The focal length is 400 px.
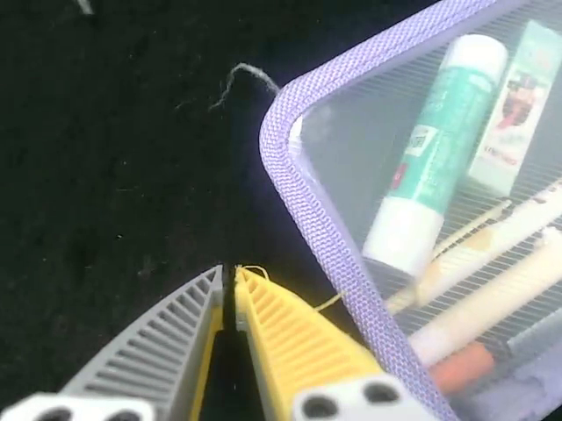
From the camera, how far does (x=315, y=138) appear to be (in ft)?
0.451

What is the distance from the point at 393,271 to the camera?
0.448ft

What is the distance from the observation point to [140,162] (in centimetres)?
13.6

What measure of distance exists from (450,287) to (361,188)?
0.151 feet

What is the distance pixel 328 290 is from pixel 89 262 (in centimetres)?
8.1

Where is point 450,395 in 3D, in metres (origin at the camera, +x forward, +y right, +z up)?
(0.134, 0.060, -0.064)

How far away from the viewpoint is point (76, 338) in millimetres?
131

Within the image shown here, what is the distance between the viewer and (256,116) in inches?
5.50

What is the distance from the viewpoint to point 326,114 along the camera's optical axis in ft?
0.454

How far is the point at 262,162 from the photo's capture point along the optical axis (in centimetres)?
13.8

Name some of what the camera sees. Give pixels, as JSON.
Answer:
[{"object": "pale lint thread", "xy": [255, 71]}]

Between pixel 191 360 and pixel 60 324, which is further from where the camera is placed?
pixel 60 324

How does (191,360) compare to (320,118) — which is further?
(320,118)

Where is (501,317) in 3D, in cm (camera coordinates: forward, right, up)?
(13.8, 7.9, -3.9)

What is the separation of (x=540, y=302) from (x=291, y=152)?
0.101 meters

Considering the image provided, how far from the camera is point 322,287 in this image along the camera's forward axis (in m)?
0.137

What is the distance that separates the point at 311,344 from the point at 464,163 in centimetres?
8.8
